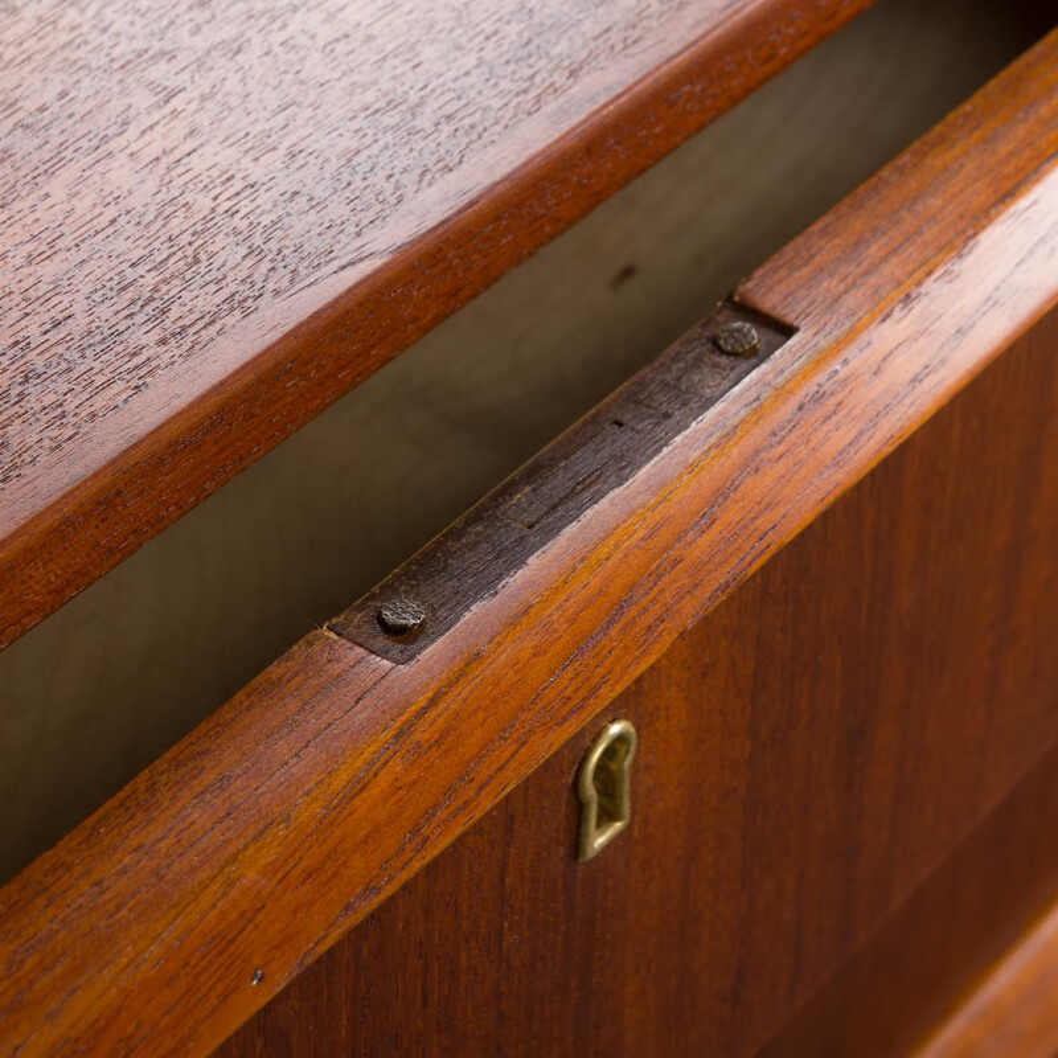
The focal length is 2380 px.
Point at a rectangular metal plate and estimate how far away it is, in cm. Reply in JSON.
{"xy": [558, 486], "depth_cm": 27.6}
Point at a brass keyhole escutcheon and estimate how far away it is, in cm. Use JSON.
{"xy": [605, 787], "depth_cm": 27.7}
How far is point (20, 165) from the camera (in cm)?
28.5
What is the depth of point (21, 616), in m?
0.248
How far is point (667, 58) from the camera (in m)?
0.295
